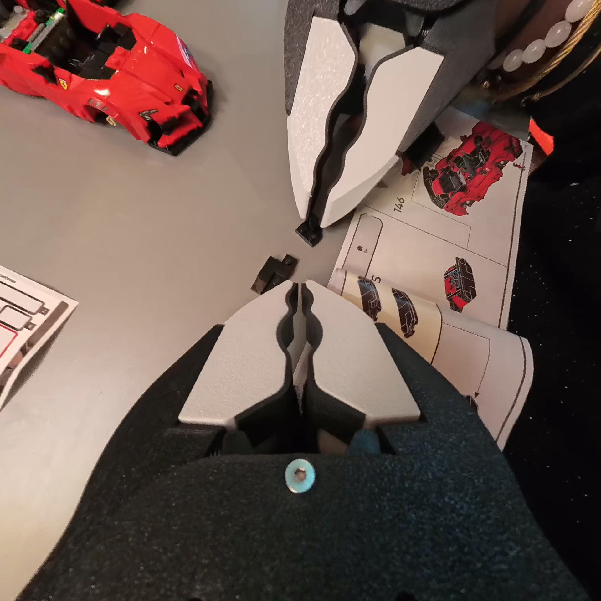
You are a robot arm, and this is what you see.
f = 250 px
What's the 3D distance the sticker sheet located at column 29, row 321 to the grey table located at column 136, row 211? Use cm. 8 cm.
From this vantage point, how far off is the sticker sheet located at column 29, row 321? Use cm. 14 cm.
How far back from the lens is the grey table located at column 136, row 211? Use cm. 16 cm.
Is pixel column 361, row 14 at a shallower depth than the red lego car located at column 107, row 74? Yep.
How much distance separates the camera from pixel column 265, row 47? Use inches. 8 in.
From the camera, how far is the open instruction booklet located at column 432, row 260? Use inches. 7 in.
